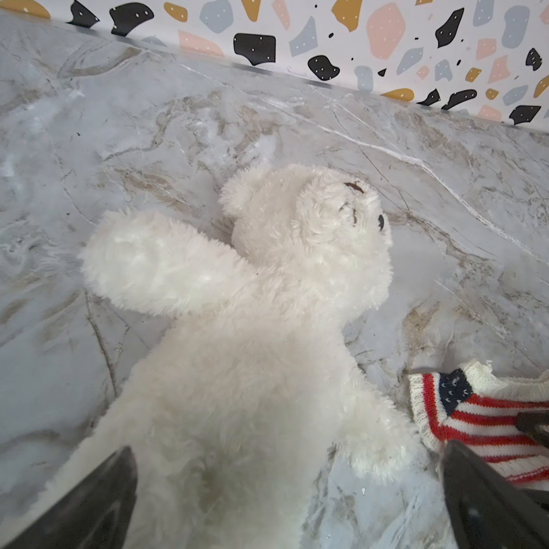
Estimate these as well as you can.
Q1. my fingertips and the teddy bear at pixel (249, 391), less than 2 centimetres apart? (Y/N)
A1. N

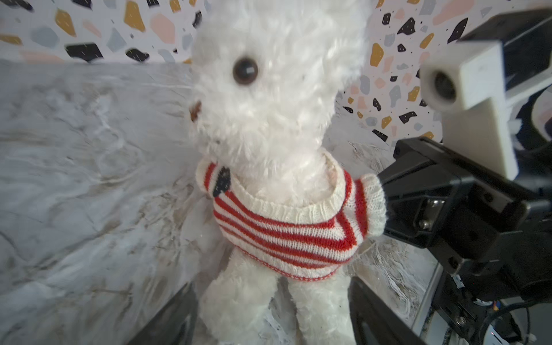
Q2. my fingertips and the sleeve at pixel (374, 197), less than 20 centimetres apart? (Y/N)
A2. Y

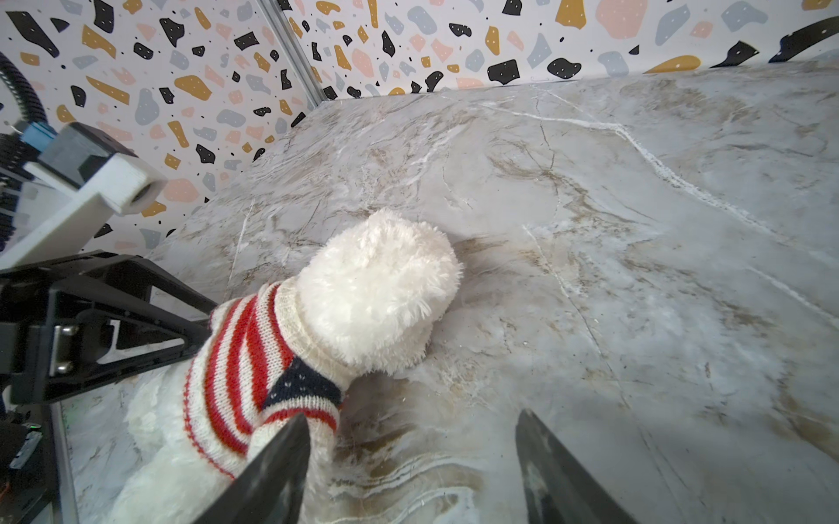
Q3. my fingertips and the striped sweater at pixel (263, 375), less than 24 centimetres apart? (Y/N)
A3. Y

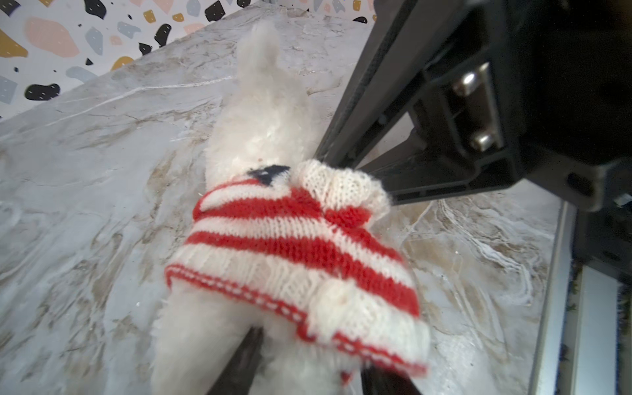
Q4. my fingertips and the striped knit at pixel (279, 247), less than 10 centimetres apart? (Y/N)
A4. Y

